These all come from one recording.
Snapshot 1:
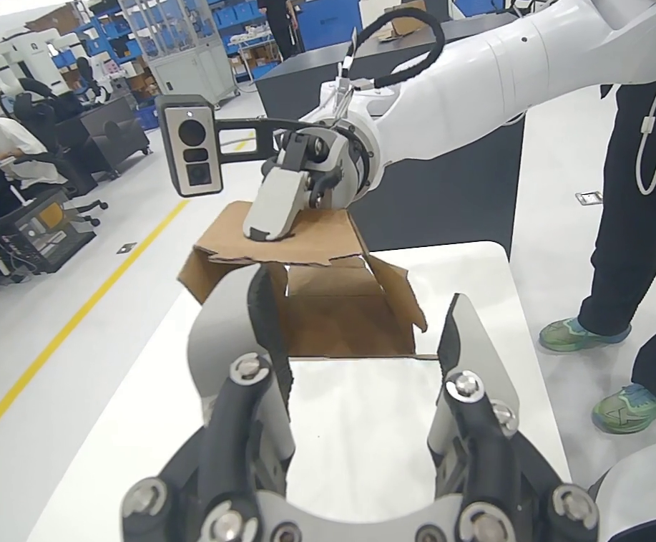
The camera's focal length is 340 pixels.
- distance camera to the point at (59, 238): 261.6 centimetres
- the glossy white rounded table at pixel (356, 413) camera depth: 39.0 centimetres
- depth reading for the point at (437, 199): 111.9 centimetres
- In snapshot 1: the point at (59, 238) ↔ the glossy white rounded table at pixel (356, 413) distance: 302.4 centimetres
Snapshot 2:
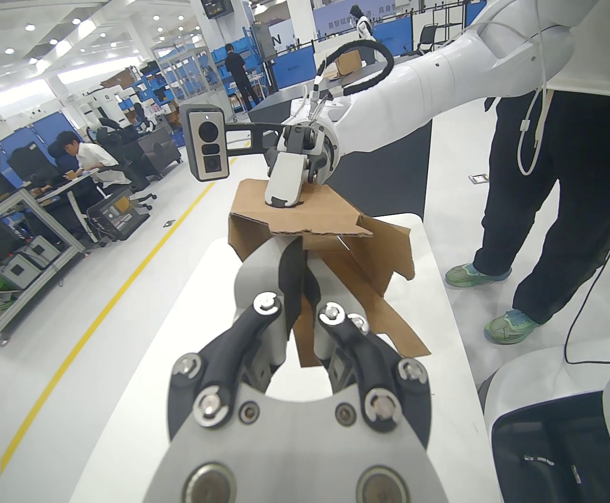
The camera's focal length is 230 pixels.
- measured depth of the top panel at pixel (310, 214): 13.7 centimetres
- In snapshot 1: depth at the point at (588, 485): 76.0 centimetres
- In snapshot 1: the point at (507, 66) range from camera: 30.0 centimetres
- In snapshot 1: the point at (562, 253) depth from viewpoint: 143.0 centimetres
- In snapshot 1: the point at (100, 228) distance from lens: 298.3 centimetres
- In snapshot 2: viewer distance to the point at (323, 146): 20.3 centimetres
